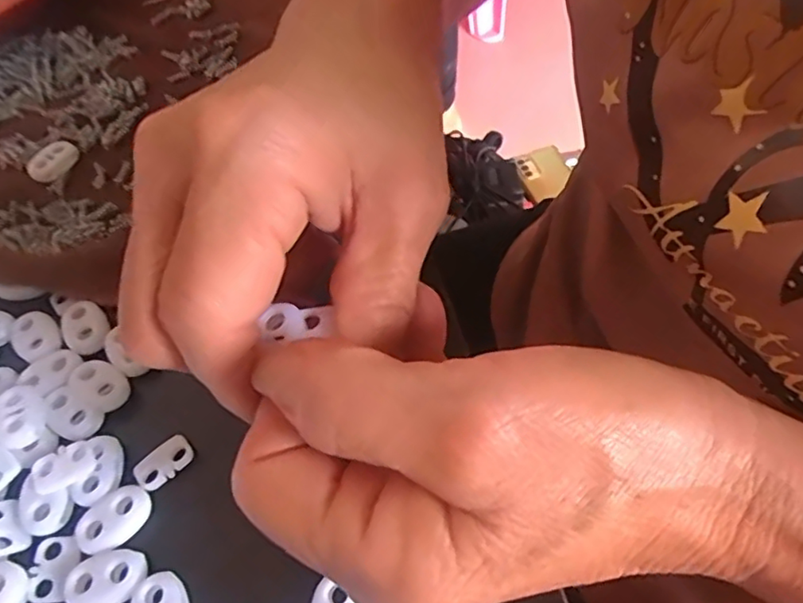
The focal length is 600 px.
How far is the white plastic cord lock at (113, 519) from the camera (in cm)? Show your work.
Opposite edges: (79, 547), (148, 493)
Physical size ≈ 2.7 cm
Apparent size = √((148 − 79)² + (547 − 493)²) = 88 px
Depth = focal length × physical size / apparent size = 600 × 2.7 / 88 = 18.4 cm
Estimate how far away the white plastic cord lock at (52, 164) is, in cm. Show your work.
Opposite edges: (32, 179), (72, 143)
Physical size ≈ 2.4 cm
Apparent size = √((72 − 32)² + (179 − 143)²) = 54 px
Depth = focal length × physical size / apparent size = 600 × 2.4 / 54 = 26.7 cm
